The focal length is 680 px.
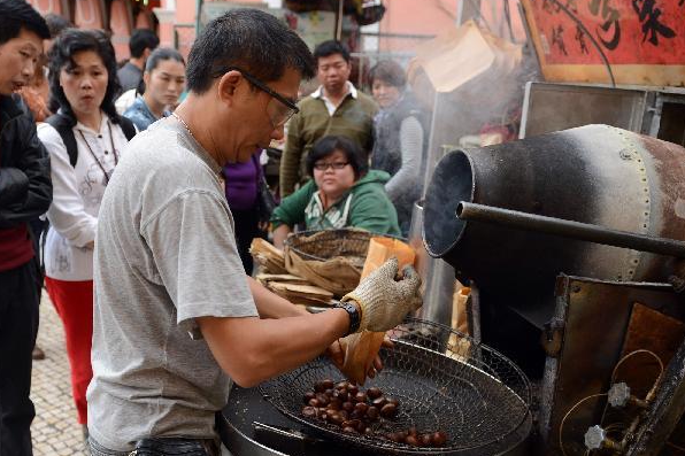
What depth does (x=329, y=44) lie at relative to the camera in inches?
209

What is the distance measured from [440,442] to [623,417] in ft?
2.07

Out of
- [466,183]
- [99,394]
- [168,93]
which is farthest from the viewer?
[168,93]

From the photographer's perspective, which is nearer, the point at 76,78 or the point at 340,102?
the point at 76,78

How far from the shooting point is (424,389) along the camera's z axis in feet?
8.16

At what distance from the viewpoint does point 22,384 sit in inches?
122

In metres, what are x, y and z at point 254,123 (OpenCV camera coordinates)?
(-0.23, -0.27, 1.77)

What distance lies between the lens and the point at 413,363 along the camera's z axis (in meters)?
2.61

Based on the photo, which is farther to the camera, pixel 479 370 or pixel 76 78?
pixel 76 78

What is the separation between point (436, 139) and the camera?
4.84 metres

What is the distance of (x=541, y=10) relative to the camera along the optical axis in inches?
150

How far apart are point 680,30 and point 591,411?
161cm

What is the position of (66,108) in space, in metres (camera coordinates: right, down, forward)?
(-1.47, -0.64, 3.53)

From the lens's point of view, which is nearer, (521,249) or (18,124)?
(521,249)

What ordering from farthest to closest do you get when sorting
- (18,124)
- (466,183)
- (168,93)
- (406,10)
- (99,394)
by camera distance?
1. (406,10)
2. (168,93)
3. (18,124)
4. (466,183)
5. (99,394)

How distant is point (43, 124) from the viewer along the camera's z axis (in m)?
3.47

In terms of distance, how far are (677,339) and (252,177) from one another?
3221 mm

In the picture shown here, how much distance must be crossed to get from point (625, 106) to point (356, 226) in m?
1.46

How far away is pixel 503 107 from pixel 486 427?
3385mm

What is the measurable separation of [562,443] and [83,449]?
290cm

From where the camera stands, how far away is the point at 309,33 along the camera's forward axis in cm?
850

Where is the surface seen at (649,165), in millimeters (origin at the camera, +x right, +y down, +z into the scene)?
(997, -200, 2311)

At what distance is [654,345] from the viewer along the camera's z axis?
2155mm
